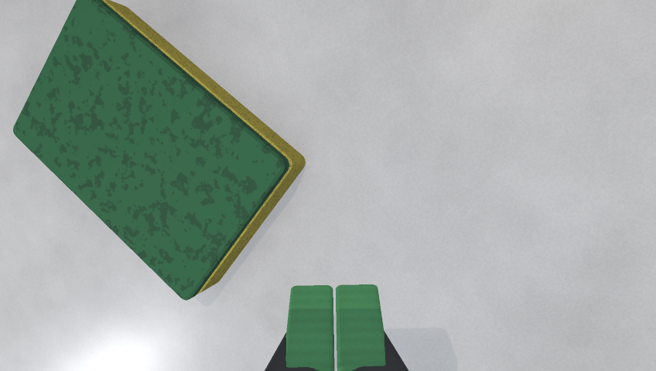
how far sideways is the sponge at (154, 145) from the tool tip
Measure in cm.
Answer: Close to 7.0 centimeters left.
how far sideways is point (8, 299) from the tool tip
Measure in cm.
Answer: Close to 17.6 centimeters left.
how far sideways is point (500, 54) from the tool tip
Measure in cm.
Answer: Close to 5.9 centimeters right.
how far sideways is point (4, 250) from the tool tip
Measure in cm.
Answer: Close to 17.7 centimeters left.
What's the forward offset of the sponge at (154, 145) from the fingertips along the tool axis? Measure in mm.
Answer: It's 74 millimeters.
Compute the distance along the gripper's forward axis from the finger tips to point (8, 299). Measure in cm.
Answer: Something like 9.5 centimeters.
